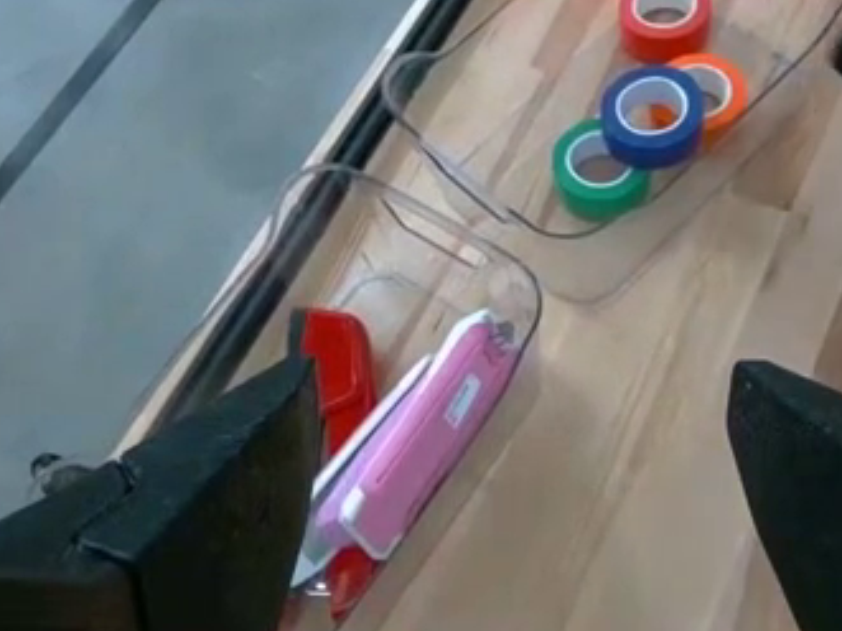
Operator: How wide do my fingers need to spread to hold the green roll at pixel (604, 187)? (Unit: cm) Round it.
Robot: Maybe 4 cm.
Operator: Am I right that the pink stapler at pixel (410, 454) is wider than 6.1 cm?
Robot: No
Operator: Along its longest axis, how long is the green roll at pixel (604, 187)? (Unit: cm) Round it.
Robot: That's around 6 cm.
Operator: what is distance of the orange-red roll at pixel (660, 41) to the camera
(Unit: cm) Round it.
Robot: About 55 cm.
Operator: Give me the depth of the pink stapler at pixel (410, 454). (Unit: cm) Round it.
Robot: Depth: 39 cm.
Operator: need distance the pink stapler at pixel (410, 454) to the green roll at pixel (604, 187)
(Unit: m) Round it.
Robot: Just about 0.21 m.
